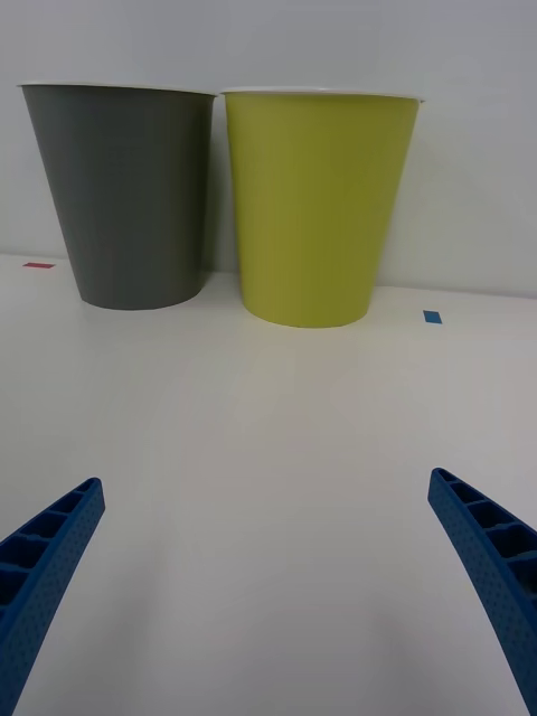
Prompt: Estimate the gray bin's real width, not how big it looks in the image. I need it in centimeters.
Response: Roughly 16.8 cm.

Prompt: Could you estimate how far the gray bin is from the camera? I need it in centimeters.
Response: Roughly 45.1 cm.

